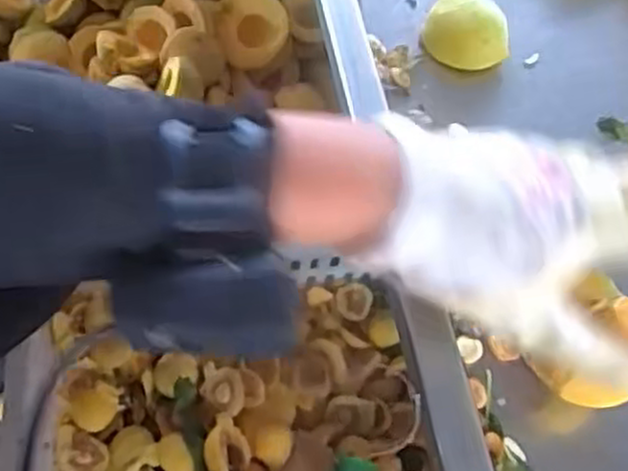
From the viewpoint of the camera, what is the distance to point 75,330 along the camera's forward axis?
0.562 metres

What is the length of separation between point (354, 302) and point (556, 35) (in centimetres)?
28.0

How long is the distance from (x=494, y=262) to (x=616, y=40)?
290 millimetres

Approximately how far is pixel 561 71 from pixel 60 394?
1.351 feet

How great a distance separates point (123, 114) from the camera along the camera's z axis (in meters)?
0.291

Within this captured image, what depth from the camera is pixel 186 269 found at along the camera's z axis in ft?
0.935

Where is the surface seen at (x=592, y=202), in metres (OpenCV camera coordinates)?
(0.115, -0.015, 0.317)

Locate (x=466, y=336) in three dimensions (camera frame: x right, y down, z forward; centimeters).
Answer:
(7.7, 5.0, 39.6)

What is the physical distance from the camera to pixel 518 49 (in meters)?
0.493

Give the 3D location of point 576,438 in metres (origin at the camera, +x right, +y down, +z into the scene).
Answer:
(0.137, 0.104, 0.413)

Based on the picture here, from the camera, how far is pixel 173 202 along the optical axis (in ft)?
0.934

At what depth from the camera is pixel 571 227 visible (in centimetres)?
30.9

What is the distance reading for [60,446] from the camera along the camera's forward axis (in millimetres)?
537

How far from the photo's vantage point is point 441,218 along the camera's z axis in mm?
287

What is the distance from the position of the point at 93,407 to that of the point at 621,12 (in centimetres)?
46.6

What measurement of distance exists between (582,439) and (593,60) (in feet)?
0.788

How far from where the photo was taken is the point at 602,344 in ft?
1.072
